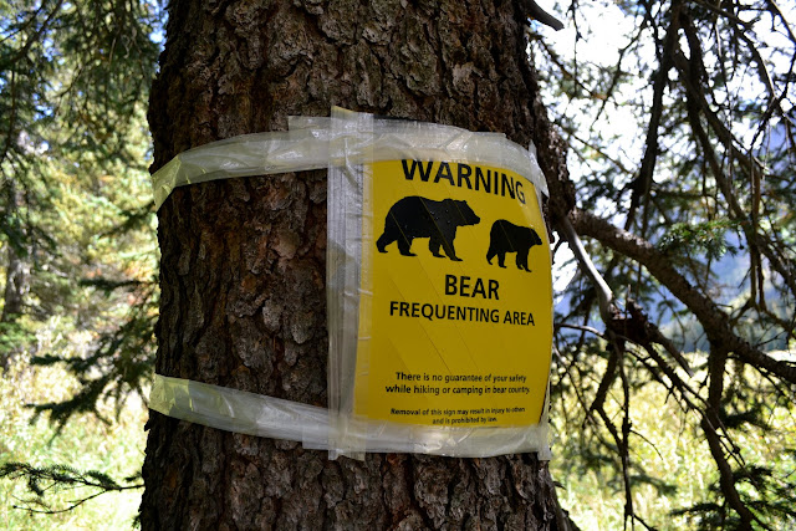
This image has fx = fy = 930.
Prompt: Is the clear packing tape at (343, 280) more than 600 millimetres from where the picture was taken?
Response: Yes.

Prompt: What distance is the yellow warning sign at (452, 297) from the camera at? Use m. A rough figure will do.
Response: 0.97 metres.

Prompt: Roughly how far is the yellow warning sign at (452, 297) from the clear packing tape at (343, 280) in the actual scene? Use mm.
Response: 115 millimetres.

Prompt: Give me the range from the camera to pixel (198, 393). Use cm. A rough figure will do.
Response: 97 centimetres.

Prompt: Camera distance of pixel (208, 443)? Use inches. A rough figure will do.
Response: 38 inches.

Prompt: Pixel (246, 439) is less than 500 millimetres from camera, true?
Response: No.

